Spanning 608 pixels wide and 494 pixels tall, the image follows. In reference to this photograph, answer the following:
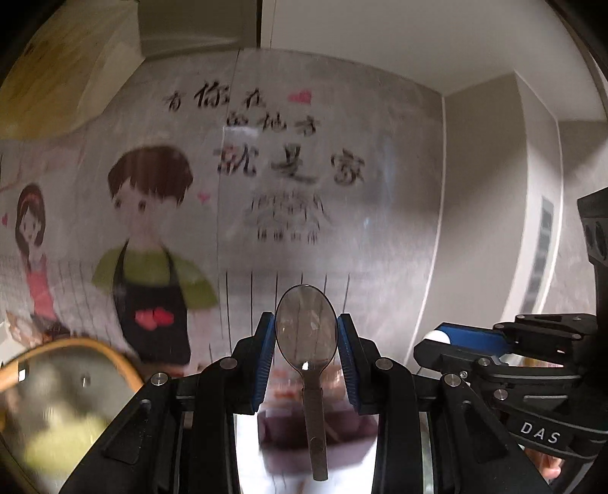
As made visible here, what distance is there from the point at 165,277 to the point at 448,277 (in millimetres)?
501

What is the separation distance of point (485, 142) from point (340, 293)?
0.370 m

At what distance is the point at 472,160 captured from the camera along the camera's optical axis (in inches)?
11.86

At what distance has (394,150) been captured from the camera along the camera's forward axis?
350 mm

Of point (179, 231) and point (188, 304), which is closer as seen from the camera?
point (179, 231)

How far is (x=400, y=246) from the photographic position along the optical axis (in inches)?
15.66

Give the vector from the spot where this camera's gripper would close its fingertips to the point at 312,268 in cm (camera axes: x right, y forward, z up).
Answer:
(1.2, 24.9, 1.5)

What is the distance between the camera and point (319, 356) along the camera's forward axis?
0.109 meters

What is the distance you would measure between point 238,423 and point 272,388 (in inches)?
4.27

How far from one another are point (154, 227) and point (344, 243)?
31.1 centimetres

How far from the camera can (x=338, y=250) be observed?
14.92 inches

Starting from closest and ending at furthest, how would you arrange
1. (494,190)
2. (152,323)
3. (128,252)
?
(494,190), (128,252), (152,323)

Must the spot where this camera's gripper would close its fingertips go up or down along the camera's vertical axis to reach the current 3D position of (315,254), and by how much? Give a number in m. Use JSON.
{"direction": "up", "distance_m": 0.039}

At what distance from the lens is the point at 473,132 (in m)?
0.285

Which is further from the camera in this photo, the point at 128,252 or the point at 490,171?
the point at 128,252

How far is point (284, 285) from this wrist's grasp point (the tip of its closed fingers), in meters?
0.250

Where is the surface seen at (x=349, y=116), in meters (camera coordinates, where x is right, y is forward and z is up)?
(0.072, 0.323, 0.225)

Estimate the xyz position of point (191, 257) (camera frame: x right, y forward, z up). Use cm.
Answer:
(-17.9, 33.8, -0.1)

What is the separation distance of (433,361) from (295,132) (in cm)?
33.5

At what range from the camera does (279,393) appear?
0.429m

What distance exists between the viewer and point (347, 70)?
299mm

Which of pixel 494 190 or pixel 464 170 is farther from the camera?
pixel 464 170

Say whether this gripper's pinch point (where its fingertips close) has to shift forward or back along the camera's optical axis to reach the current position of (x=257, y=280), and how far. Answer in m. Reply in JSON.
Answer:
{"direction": "forward", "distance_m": 0.237}

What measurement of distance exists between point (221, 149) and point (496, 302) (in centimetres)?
47.3

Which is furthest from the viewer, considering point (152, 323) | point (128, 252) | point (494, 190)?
point (152, 323)

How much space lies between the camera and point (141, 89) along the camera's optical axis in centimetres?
24.3

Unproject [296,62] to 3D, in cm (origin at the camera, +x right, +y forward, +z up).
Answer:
(-1.4, 28.2, 31.5)
